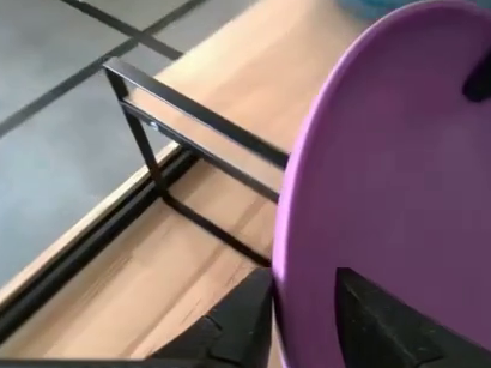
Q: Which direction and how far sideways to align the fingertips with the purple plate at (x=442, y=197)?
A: 6.4 cm right
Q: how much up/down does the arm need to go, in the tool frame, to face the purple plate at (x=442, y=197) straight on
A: 0.6 cm up
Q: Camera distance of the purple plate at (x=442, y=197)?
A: 16.9 cm
